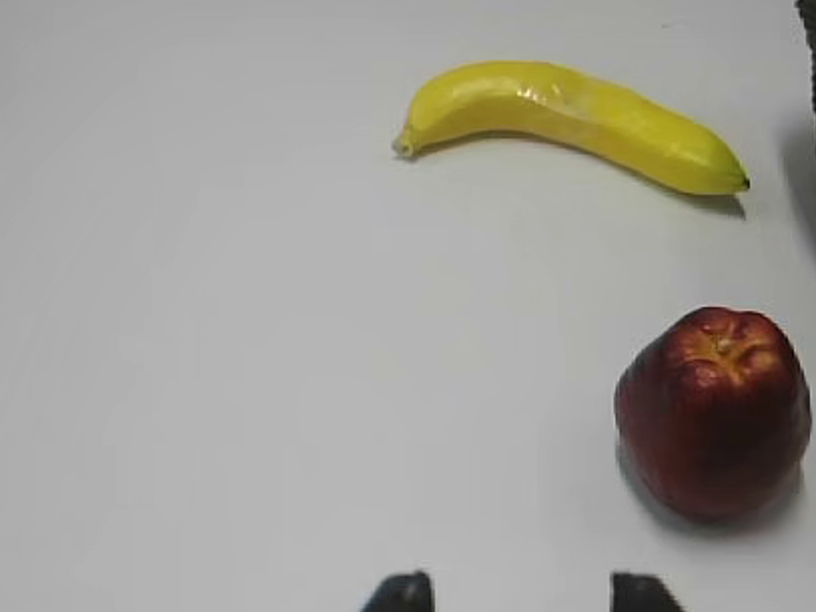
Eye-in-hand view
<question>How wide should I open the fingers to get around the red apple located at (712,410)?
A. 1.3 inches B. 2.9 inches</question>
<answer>B</answer>
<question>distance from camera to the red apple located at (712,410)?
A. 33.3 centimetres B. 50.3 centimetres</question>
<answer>A</answer>
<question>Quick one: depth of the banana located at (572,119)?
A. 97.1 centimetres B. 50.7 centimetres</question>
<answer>B</answer>
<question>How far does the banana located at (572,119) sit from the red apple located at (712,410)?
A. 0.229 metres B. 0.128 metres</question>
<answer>A</answer>
